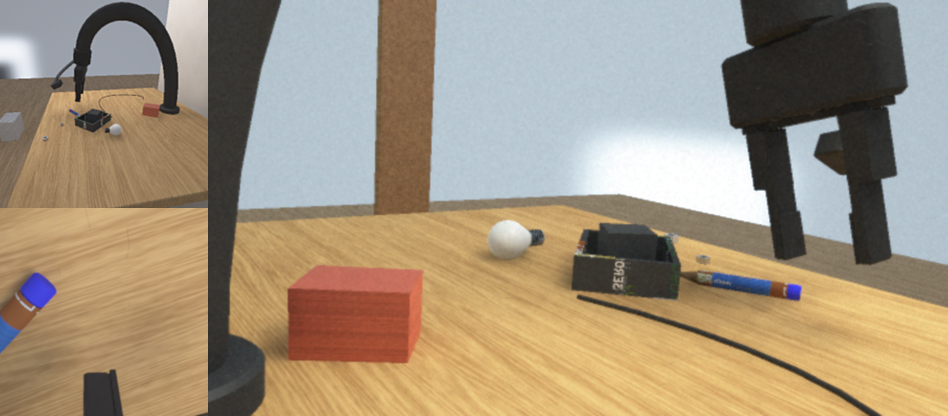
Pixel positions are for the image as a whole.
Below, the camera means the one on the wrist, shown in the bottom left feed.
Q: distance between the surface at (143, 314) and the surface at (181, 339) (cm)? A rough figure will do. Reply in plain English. The 3D distance between the surface at (143, 314) and the surface at (181, 339) comes to 3 centimeters.
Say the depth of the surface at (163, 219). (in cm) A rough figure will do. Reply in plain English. In this image, the depth of the surface at (163, 219) is roughly 12 centimeters.
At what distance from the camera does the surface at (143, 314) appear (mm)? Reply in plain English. Seen from the camera, the surface at (143, 314) lies at a depth of 146 millimeters.
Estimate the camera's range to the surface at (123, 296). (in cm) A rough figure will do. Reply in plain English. Seen from the camera, the surface at (123, 296) lies at a depth of 14 centimeters.
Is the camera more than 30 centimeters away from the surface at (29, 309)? no
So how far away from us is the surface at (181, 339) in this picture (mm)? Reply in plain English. The surface at (181, 339) is at a depth of 163 millimeters.
